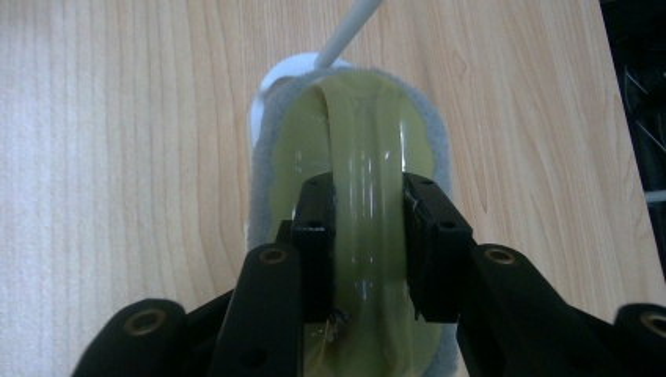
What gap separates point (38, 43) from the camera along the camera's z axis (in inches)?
5.62

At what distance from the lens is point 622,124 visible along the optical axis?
30.6 centimetres

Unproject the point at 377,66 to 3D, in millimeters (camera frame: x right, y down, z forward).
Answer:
(28, -75, 210)

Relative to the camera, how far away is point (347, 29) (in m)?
0.127

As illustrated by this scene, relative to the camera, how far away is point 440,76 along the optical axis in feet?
0.751

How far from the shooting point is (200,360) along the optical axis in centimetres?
6.1

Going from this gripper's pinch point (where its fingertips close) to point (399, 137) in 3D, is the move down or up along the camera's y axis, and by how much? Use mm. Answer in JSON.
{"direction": "up", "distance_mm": 21}

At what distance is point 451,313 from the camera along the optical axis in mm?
81

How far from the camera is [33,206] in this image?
5.23 inches

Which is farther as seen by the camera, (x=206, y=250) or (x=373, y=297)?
(x=206, y=250)

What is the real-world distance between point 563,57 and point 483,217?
0.176 meters

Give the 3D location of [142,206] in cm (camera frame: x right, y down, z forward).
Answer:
(-8.2, 0.8, 14.7)

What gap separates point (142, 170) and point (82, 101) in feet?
0.124

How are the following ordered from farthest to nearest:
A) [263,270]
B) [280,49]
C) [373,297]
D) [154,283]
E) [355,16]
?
1. [280,49]
2. [154,283]
3. [355,16]
4. [373,297]
5. [263,270]

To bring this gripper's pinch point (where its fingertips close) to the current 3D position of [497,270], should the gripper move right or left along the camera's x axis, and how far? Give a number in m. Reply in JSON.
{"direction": "right", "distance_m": 0.024}

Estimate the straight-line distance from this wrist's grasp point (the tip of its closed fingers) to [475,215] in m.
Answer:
0.137

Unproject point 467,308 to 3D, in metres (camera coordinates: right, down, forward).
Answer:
(0.029, 0.026, 0.073)

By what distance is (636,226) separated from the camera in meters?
0.288

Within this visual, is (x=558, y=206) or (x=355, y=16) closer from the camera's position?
(x=355, y=16)

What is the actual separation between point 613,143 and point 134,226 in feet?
1.205

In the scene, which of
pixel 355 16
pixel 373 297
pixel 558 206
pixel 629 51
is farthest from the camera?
pixel 629 51

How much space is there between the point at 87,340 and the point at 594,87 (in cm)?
39.7

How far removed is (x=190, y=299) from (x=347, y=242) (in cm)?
9.5

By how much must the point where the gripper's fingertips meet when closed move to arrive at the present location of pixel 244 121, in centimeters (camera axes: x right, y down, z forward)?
(-5.3, -4.0, 5.9)

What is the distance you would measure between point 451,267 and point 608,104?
1.083 feet

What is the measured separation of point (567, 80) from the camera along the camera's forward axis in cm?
28.5

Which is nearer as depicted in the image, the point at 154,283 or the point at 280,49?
the point at 154,283
